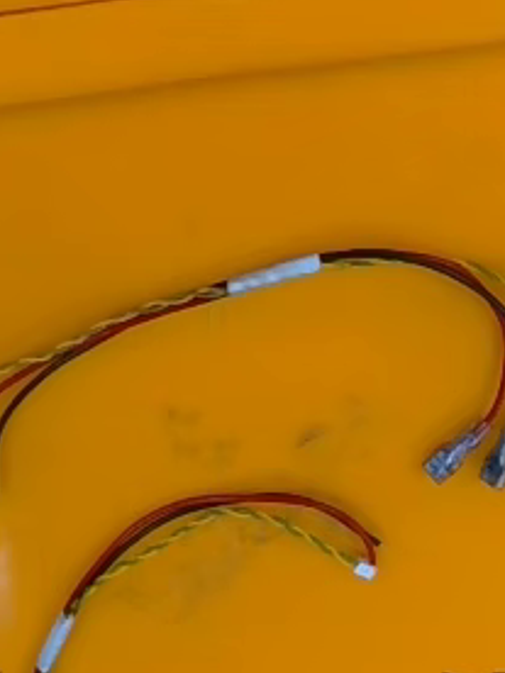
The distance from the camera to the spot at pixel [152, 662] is 302 millimetres.
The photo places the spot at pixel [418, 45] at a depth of 158 millimetres.
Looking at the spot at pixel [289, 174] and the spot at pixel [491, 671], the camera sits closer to the spot at pixel [289, 174].
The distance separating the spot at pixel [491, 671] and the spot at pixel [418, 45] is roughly 218 millimetres.
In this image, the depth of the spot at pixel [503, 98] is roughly 226 millimetres.
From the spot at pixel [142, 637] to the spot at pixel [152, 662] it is 10 millimetres.
